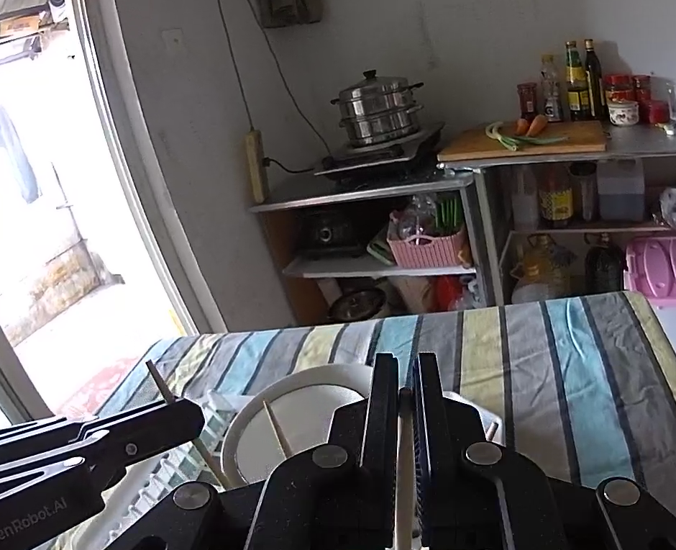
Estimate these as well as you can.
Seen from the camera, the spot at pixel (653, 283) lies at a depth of 0.998 m.
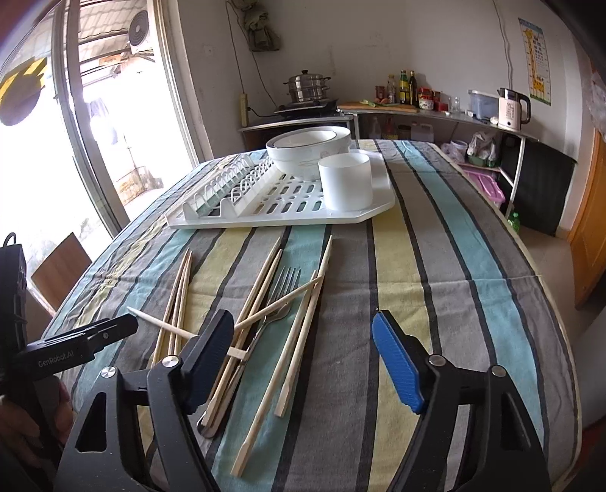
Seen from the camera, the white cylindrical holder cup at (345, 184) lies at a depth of 0.268 m.
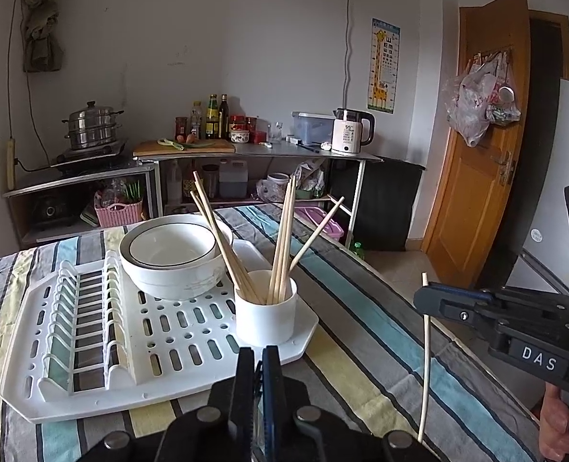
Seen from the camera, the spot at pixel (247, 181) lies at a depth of 1.757 m.
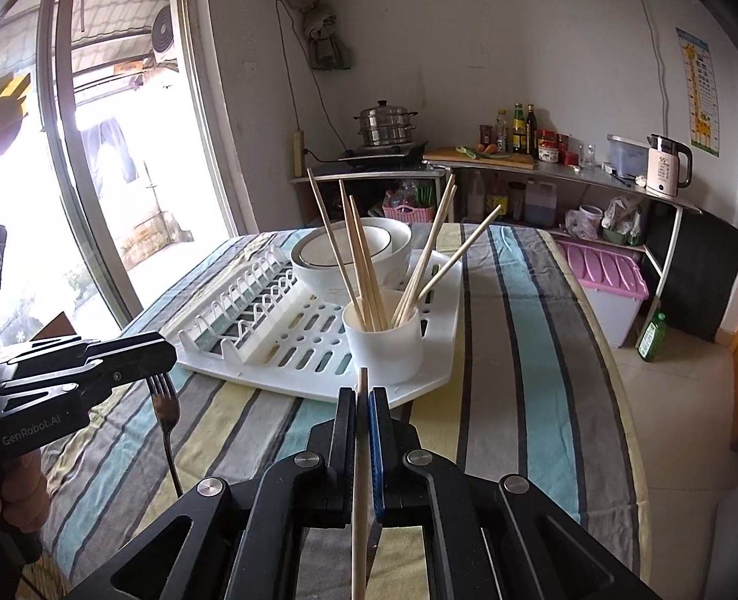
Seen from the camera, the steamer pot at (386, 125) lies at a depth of 1.243 m.
